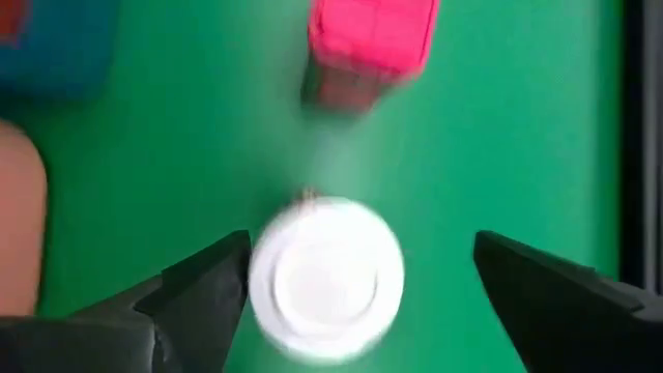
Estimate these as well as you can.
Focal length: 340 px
Q1. Which object has the greater depth, the surface at (585,291) or the surface at (133,77)?
A1. surface at (133,77)

Q2. Which object has the greater depth, the surface at (539,44) or the surface at (35,121)?
A2. surface at (539,44)

Q3. In this photo, does the surface at (153,235) lie less than 300 mm from the point the shot was taken from?
A3. Yes

Q4. Give me the depth of the surface at (388,347). Answer in mm. A rough figure will do. Just the number.
A4. 201

Q5. What is the distance between the surface at (539,44) and the surface at (585,291), measured point to point? Answer in mm. A rough figure will do. Just the number.
A5. 213

